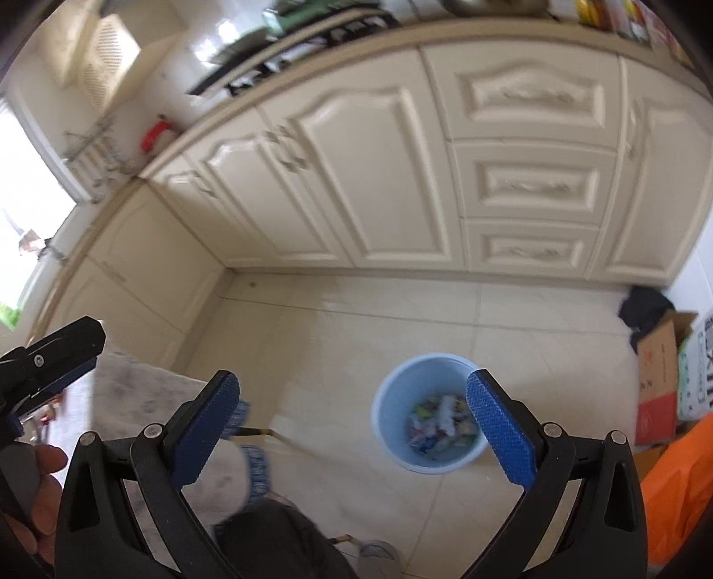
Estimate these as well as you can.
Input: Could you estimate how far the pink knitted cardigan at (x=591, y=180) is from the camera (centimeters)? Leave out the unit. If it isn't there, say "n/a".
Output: n/a
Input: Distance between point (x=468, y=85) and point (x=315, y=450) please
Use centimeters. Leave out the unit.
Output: 101.3
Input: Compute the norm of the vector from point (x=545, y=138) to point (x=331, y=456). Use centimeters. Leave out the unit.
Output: 98.6
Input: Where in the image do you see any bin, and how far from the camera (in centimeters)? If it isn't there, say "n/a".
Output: (x=386, y=403), 55.8 centimetres
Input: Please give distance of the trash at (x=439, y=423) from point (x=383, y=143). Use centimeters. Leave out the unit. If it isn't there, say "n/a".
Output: 69.8
